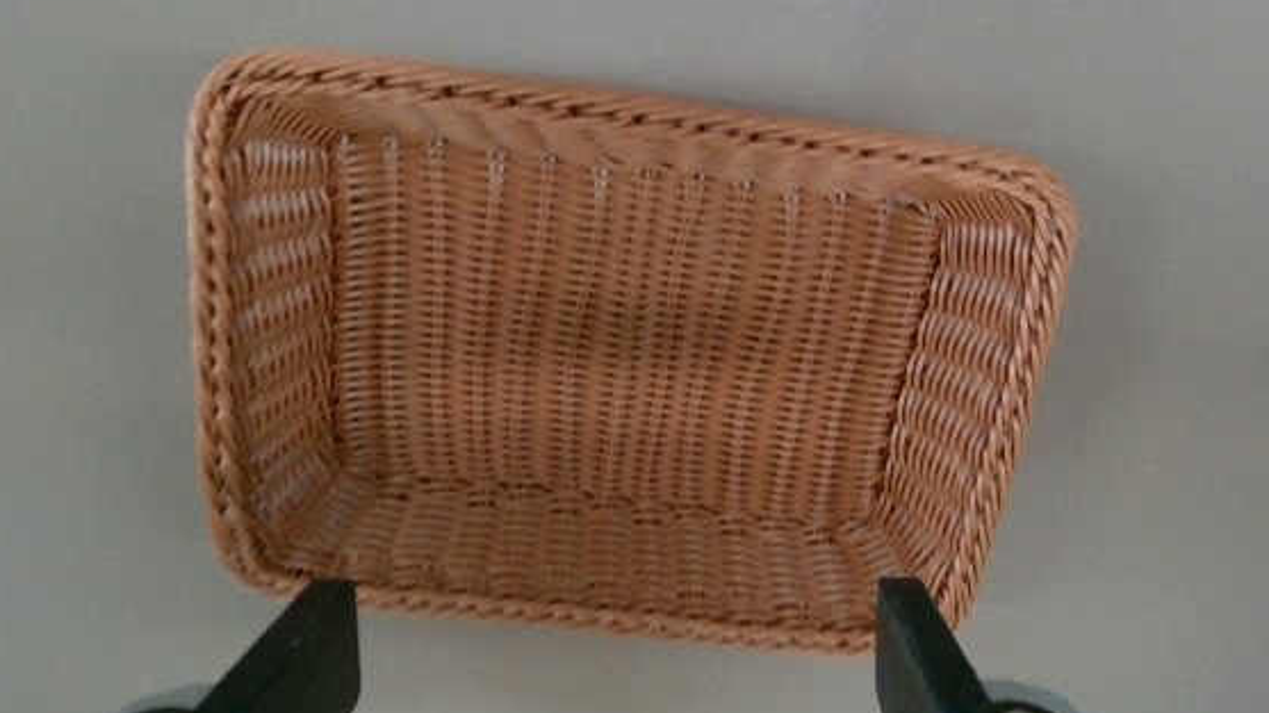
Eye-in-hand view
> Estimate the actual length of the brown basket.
Roughly 34.2 centimetres
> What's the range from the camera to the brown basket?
Roughly 41.7 centimetres
